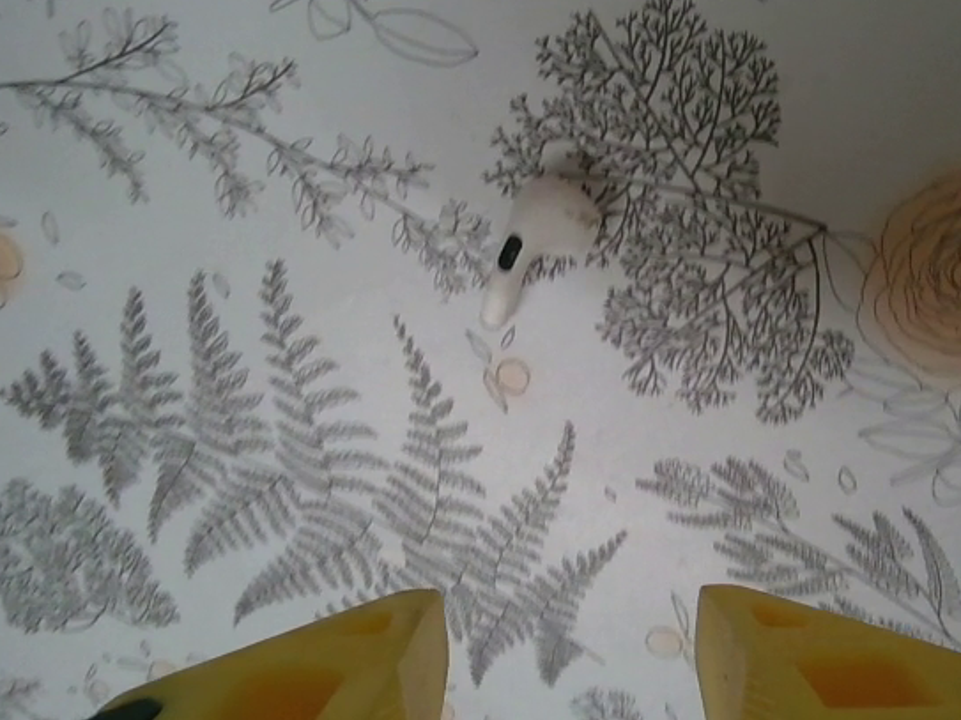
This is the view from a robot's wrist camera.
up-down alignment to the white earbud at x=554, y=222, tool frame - 1.6 inches up
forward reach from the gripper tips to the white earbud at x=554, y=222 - 2.0 inches
